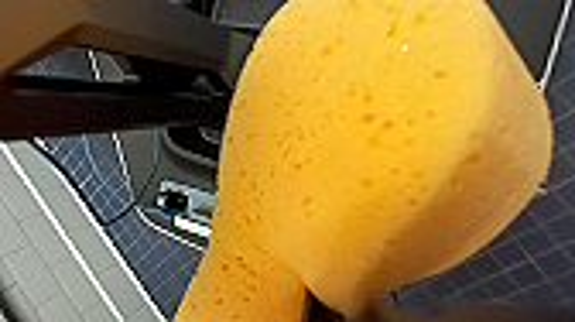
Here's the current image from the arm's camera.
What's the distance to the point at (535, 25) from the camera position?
298 millimeters

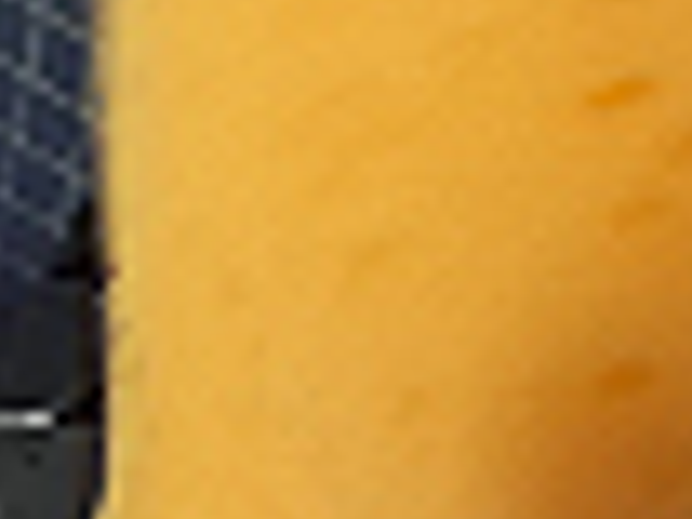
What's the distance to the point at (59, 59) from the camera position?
752 millimeters

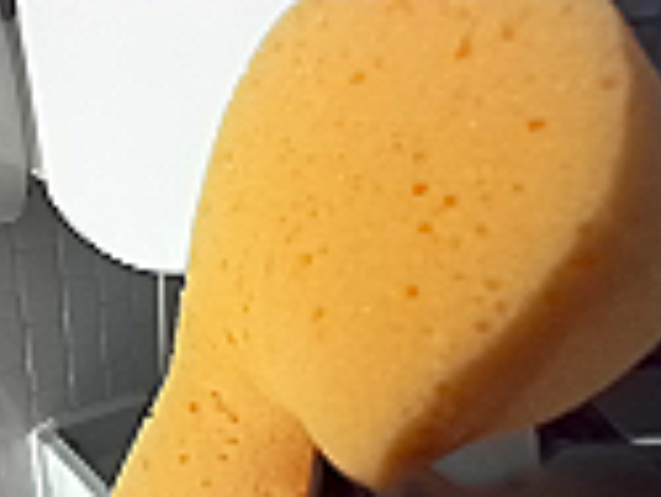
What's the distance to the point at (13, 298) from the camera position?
800 millimeters

